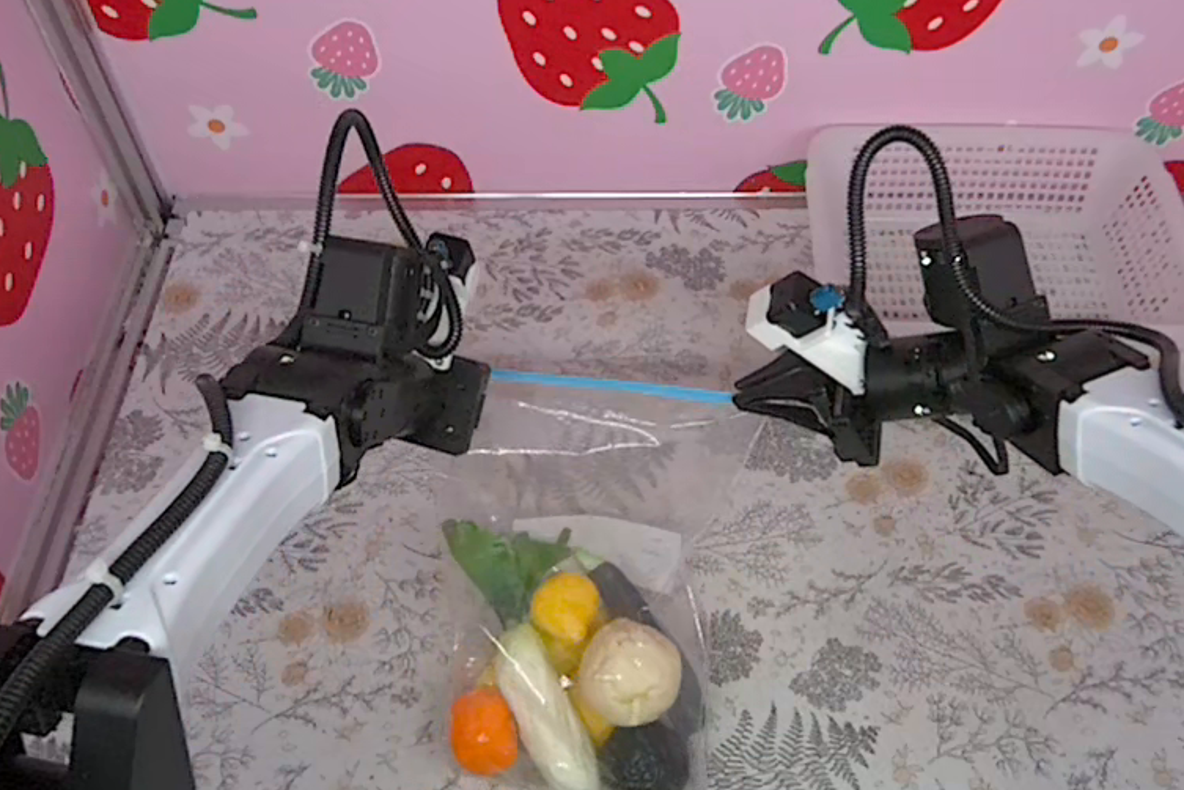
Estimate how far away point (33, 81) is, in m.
1.056
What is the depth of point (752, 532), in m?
0.995
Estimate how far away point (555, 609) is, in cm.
84.2
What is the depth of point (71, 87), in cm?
111.3
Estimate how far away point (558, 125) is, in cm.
118.7
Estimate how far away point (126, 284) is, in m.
1.237
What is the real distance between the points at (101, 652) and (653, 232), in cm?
82.8
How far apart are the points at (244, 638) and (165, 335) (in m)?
0.346
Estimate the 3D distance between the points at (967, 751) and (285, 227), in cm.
83.9
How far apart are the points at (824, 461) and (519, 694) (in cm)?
36.6
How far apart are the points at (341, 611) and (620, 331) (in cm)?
37.2
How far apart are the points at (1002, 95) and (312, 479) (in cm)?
84.7
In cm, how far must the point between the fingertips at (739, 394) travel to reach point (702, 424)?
22.6
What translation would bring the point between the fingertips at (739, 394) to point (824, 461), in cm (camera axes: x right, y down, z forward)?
9.4, 7.5, 19.6
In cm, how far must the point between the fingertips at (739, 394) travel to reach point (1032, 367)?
24.0
